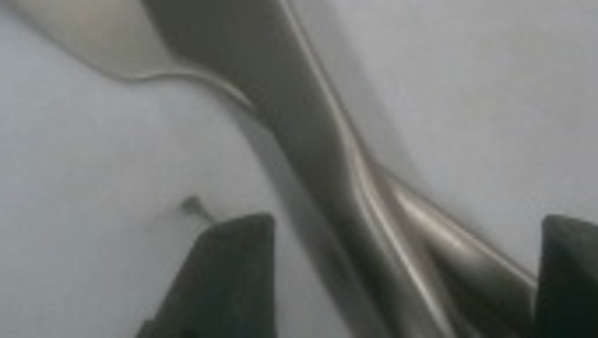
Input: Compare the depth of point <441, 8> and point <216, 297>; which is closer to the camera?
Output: Point <216, 297>
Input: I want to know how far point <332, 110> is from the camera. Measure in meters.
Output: About 0.121 m
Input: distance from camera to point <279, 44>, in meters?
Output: About 0.122 m
